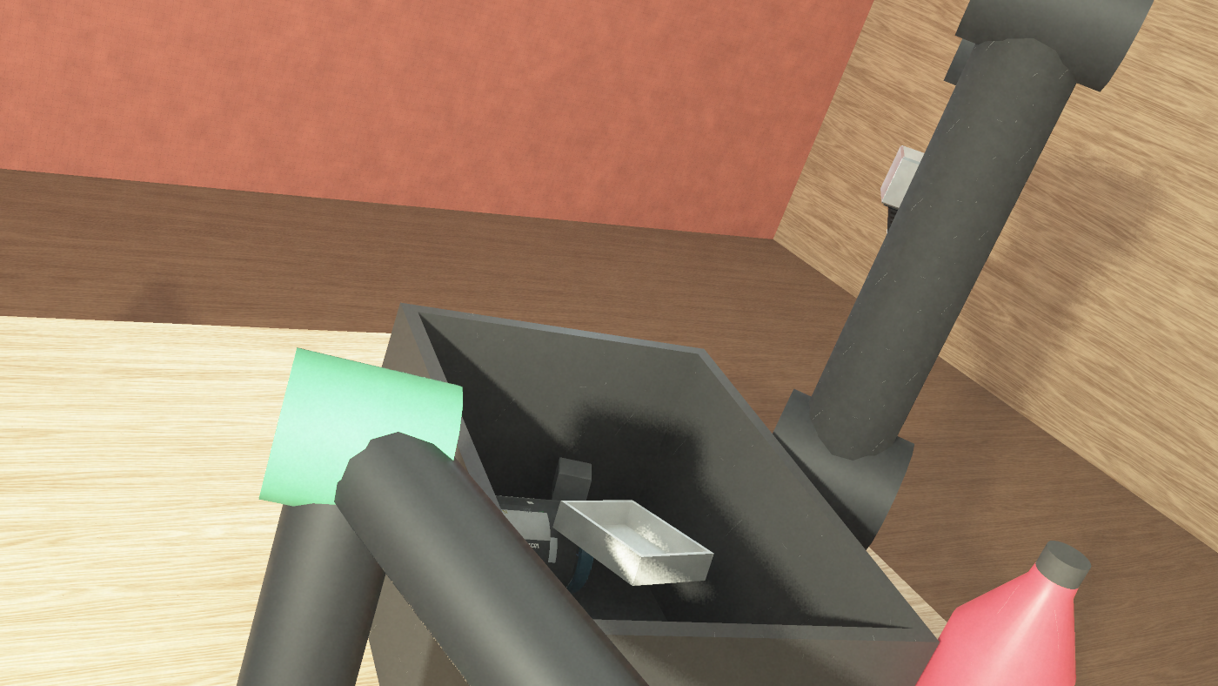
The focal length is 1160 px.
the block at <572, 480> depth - 1.05 metres
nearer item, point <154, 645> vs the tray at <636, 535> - point <154, 645>
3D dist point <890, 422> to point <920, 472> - 2.20 metres
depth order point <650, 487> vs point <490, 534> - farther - point <650, 487>
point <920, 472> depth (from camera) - 3.09 metres
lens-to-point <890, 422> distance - 0.99 metres
